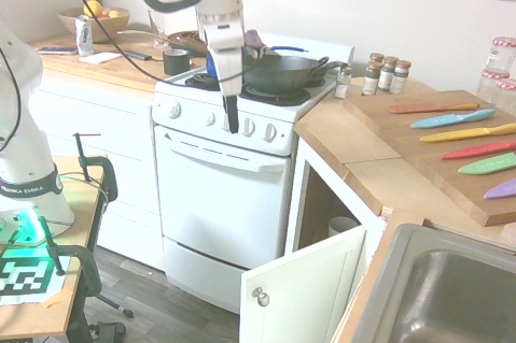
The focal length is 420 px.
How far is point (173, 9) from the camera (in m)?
0.724
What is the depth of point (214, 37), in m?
0.727
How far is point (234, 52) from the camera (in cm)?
74.1
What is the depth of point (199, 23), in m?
0.764
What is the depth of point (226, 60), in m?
0.742
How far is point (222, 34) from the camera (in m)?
0.729
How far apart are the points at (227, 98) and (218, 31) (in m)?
0.124
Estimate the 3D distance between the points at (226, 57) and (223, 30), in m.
0.045
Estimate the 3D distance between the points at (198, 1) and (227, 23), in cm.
5.9
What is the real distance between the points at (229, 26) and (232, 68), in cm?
7.1
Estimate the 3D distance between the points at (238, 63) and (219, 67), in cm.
3.5
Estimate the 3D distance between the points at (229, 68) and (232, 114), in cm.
11.5
